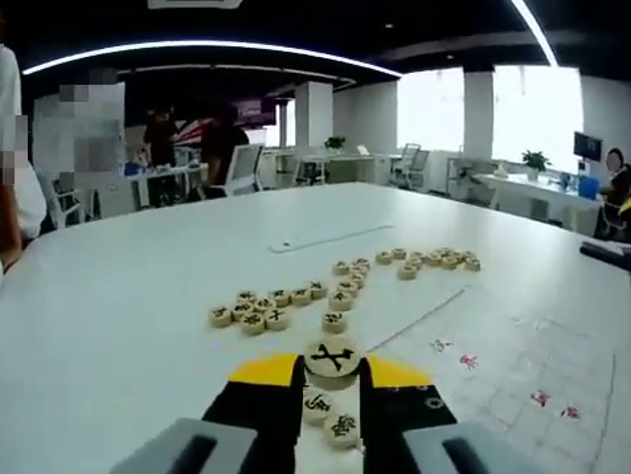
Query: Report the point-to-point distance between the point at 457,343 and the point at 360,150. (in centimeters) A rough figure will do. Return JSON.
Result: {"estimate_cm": 460}
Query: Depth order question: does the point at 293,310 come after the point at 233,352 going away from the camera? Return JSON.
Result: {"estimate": true}
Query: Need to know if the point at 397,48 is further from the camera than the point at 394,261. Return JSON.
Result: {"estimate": true}
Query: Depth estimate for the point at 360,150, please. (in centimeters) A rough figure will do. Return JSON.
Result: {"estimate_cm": 452}
